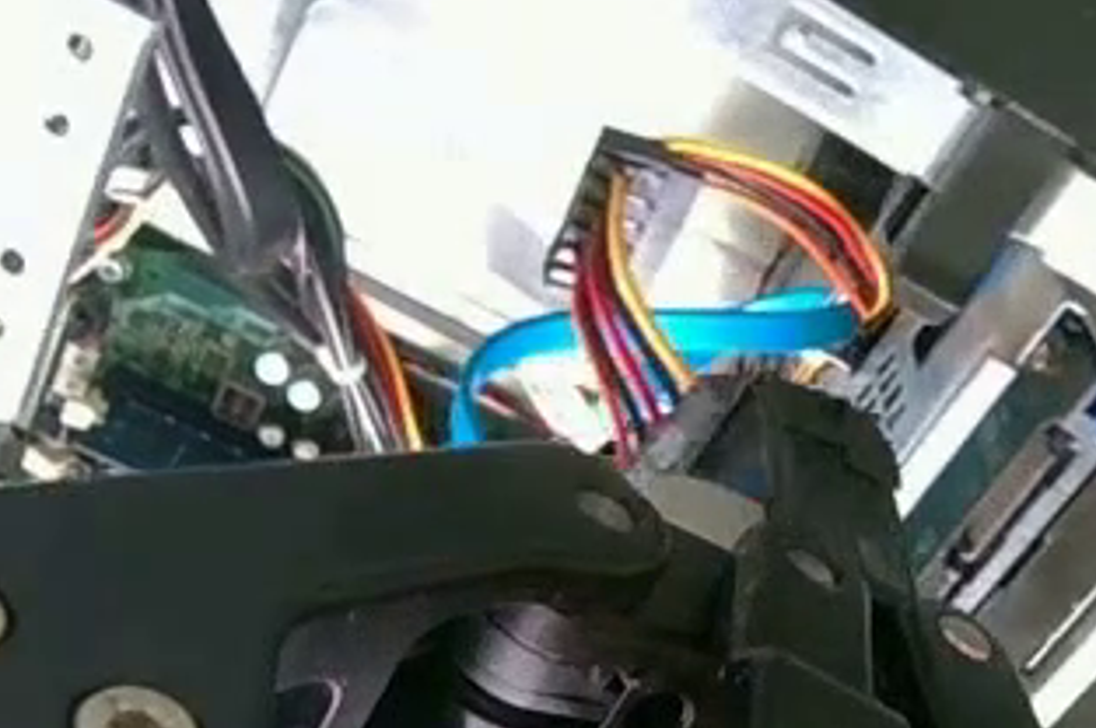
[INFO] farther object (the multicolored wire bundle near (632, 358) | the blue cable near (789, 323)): the blue cable
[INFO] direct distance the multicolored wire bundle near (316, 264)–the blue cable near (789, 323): 9.5 cm
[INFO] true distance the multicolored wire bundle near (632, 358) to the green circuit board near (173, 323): 20.4 cm
